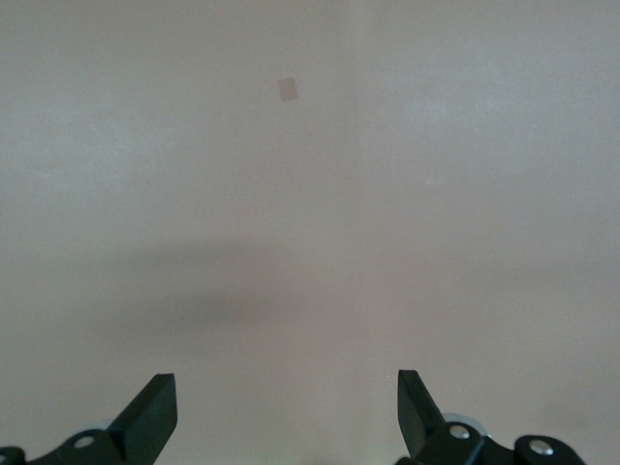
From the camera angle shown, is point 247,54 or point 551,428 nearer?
point 247,54

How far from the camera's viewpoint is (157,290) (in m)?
0.597

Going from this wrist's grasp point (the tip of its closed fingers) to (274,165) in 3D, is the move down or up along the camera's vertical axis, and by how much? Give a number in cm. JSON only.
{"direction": "up", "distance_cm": 16.8}

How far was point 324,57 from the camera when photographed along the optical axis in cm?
52.3

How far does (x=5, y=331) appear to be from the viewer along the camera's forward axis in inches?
24.41

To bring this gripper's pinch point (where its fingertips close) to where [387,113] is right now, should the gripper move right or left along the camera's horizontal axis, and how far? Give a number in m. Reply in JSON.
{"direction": "right", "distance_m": 0.117}

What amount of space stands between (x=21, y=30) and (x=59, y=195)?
23.4 centimetres

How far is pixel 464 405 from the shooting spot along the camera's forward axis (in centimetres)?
61.6

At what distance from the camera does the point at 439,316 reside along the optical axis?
0.588 metres

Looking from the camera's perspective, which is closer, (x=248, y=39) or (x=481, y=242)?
(x=248, y=39)

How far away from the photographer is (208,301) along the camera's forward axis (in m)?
0.598

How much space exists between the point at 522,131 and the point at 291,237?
36.8 cm

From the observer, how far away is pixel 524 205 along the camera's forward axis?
0.551 m

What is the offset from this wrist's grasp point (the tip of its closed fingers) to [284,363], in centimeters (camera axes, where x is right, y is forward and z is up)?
(-3.7, 45.0, -14.6)

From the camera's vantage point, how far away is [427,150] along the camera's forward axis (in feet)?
1.777

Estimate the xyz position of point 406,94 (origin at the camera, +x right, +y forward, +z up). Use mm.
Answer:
(132, 528, 201)

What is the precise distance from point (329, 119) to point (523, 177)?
0.295 meters

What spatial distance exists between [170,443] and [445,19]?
798 mm

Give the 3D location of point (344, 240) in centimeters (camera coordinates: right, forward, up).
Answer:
(4.8, 57.1, -0.6)

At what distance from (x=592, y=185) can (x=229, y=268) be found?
554 millimetres

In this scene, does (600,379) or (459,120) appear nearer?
(459,120)

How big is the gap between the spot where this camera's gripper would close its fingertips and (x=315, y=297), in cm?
42.7

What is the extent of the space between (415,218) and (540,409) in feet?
1.264

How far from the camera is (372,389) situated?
2.023ft

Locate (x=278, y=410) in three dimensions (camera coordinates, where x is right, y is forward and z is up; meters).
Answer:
(-0.058, 0.630, -0.293)
